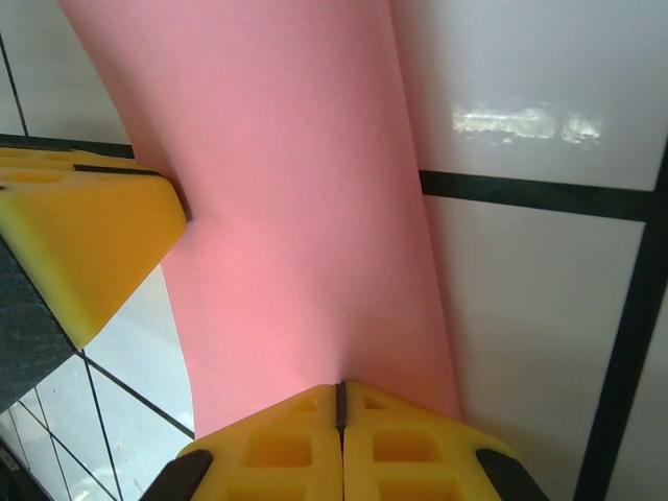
Judging by eye, the curved sheet at <293, 209> is 83 millimetres from the camera.
Between the curved sheet at <293, 209> and the point at <506, 242>, the distance is 41 millimetres.
Comparing how far the point at <446, 100> and the point at <183, 58> are from the camera, the farther is the point at <183, 58>.
